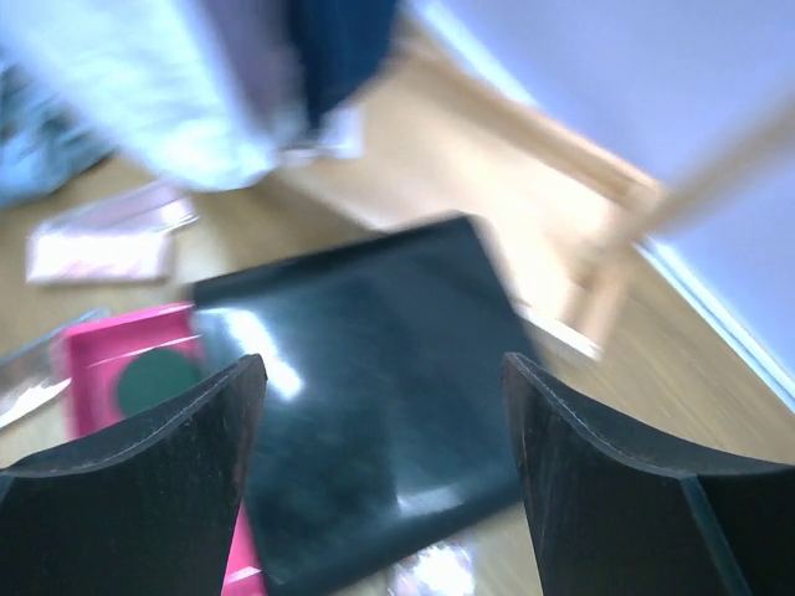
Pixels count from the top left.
The side offset from the fingertips to the palette at (101, 348) works out to 173mm to the left.
Along the gripper's pointing direction, the palette at (101, 348) lies ahead of the fingertips by 85mm.
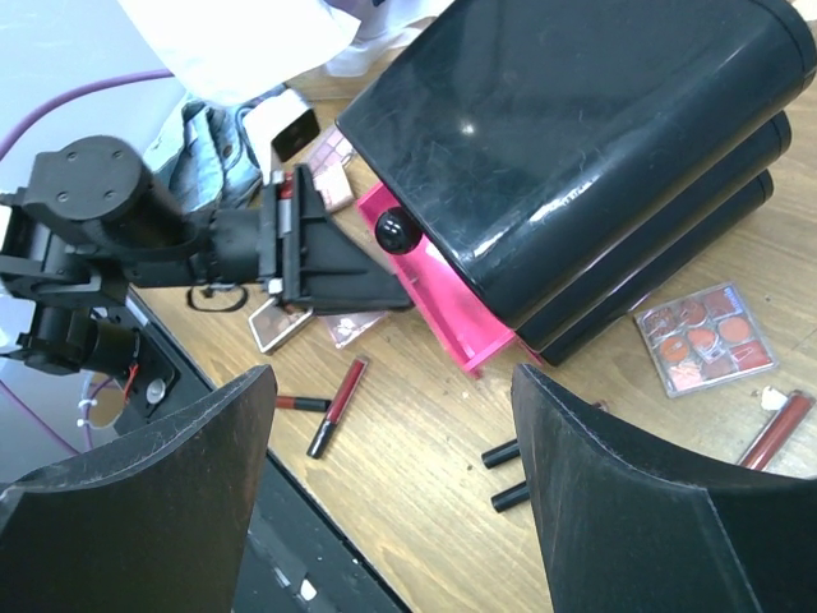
The side offset from the fingertips to the eyeshadow palette at (705, 341) works out to 216mm to the right.
Along the gripper's pointing direction, the eyeshadow palette at (705, 341) lies ahead of the fingertips by 128mm.
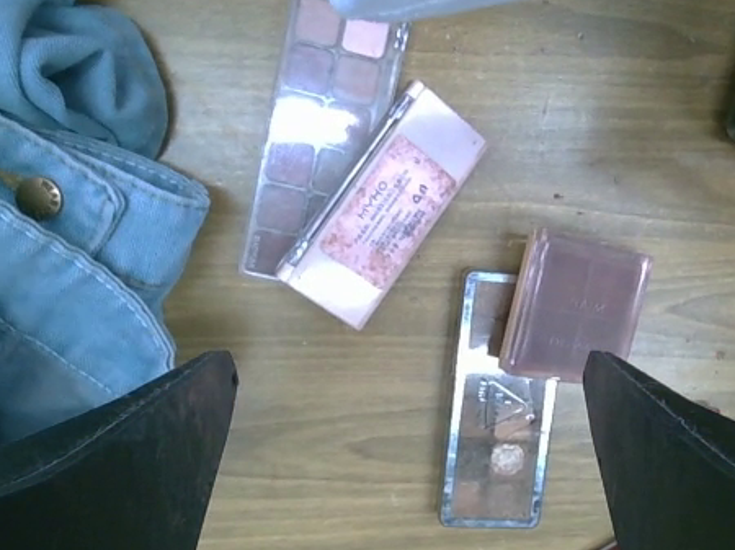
The side offset from the fingertips to the long eyeshadow palette at (342, 66) works out to 35mm to the left.
Along the gripper's pointing direction, the long eyeshadow palette at (342, 66) lies ahead of the fingertips by 176mm.
